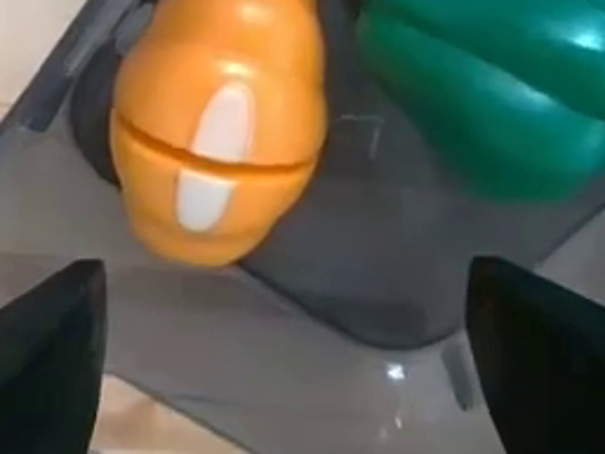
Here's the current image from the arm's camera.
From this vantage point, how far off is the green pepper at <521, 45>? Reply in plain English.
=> Looks like 5.0 inches.
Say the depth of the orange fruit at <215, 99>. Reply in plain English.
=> It's 5.5 inches away.
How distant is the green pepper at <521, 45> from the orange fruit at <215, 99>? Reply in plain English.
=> Just about 2.1 inches.
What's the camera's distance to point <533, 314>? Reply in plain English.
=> Somewhere near 3.5 inches.
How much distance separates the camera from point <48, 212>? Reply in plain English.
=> About 7.6 inches from the camera.
